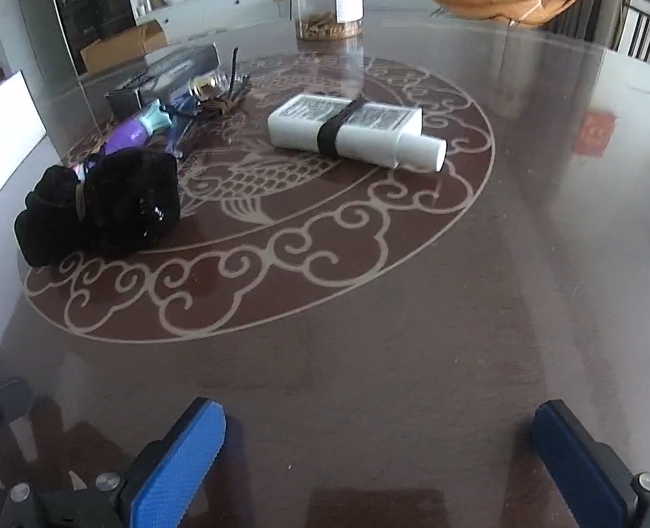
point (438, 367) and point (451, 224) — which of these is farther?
point (451, 224)

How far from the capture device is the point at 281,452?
0.110 m

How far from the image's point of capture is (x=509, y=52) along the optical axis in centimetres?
34.9

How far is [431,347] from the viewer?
12.8 cm

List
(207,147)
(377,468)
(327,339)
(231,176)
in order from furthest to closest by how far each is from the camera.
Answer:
1. (207,147)
2. (231,176)
3. (327,339)
4. (377,468)

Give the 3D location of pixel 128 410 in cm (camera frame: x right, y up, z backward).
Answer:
(-8.1, -5.6, -12.5)

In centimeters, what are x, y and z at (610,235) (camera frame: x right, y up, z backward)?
(15.0, 1.9, -15.3)

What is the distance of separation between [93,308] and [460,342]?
17.3 cm

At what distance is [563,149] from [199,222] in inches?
9.30

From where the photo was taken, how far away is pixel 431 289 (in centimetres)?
14.5

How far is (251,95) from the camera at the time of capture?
291 mm

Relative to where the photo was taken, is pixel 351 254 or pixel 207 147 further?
pixel 207 147

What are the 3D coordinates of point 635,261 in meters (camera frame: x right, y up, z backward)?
(0.159, 0.005, -0.140)

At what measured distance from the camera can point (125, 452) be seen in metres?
0.114

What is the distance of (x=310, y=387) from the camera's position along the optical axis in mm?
125

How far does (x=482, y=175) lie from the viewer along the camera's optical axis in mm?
190

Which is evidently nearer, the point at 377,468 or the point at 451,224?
the point at 377,468

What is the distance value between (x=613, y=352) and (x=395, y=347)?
0.093 meters

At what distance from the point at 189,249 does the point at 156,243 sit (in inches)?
0.94

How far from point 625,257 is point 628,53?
2490 mm

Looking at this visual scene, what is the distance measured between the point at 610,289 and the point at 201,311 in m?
0.186

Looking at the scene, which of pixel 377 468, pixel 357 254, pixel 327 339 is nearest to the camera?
pixel 377 468

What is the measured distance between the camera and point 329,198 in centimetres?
18.7
